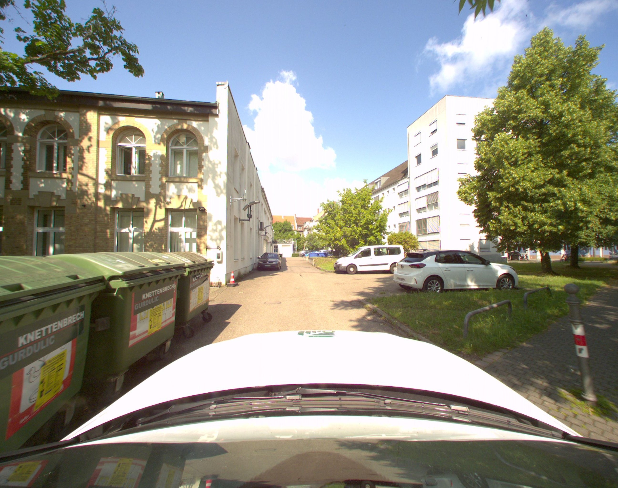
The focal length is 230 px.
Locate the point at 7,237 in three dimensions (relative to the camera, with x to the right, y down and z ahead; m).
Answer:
(-12.96, -0.21, 9.80)

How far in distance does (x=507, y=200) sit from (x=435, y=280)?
9.57 m

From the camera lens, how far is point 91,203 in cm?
997

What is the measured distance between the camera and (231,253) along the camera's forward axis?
1065 cm

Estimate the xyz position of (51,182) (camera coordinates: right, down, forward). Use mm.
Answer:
(-11378, -2571, 10045)

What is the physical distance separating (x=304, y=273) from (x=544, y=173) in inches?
561

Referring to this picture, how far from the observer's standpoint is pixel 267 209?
1432 inches

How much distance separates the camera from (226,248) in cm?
1048

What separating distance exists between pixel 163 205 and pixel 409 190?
33132mm

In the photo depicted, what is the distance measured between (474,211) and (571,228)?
15.4 ft

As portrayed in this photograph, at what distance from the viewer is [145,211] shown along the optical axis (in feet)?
33.6

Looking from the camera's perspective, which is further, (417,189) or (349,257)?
(417,189)

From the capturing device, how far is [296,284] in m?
10.1

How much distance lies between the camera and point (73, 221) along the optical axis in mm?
10512

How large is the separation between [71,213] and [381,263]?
16438 millimetres

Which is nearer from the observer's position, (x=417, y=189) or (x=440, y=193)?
(x=440, y=193)

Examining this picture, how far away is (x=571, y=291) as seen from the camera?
720 centimetres

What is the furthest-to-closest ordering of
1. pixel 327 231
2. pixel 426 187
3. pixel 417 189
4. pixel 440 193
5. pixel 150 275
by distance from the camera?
1. pixel 417 189
2. pixel 426 187
3. pixel 440 193
4. pixel 327 231
5. pixel 150 275

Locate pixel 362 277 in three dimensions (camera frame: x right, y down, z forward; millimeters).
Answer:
(2563, 1830, 12170)

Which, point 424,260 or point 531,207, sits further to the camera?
point 531,207

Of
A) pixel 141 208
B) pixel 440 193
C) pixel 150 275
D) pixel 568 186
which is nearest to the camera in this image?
pixel 150 275

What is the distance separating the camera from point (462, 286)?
23.7 ft

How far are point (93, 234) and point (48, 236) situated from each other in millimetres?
1860
